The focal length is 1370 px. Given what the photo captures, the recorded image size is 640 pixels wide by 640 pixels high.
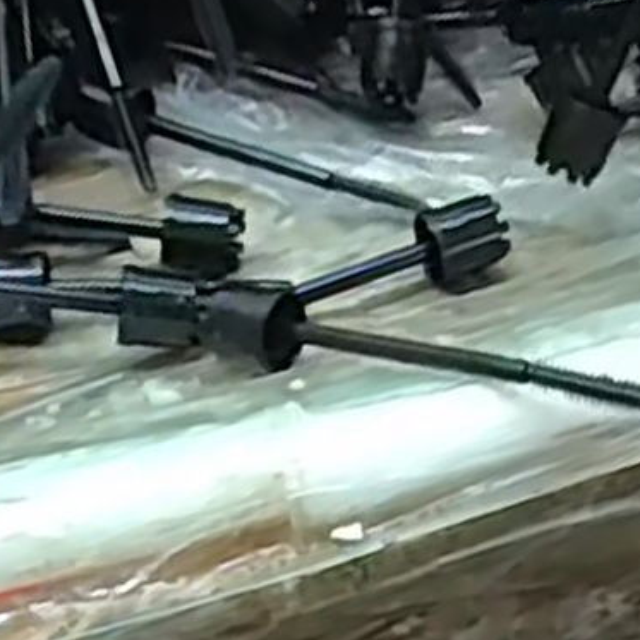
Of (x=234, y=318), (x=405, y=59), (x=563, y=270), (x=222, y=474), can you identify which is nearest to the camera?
(x=222, y=474)

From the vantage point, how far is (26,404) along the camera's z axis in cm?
26.4

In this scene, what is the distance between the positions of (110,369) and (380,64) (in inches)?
3.75

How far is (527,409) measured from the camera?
234 mm

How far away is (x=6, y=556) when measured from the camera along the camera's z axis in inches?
8.56

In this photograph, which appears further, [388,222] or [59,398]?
[388,222]

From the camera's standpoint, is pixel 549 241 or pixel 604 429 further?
pixel 549 241

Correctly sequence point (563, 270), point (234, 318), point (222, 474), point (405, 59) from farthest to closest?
point (405, 59) → point (563, 270) → point (234, 318) → point (222, 474)

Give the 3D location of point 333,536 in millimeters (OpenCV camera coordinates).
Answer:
(2, 36, 226)

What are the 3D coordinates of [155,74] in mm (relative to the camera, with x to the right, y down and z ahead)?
(-40, -59, 341)

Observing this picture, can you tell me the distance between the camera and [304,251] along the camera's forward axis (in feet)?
0.969

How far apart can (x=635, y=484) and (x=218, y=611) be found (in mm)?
77

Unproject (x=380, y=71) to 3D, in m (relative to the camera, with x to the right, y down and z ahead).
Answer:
(0.014, -0.055, 0.311)

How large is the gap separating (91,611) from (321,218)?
115mm

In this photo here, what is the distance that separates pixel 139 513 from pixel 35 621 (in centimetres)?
2.4

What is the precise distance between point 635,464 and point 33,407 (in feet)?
0.370

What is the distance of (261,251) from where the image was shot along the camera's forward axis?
0.297 meters

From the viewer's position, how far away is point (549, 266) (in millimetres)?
284

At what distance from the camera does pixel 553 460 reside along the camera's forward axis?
0.234 meters

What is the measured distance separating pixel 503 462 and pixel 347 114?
0.123 metres

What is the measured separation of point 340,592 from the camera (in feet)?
0.755

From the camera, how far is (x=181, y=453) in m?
0.226
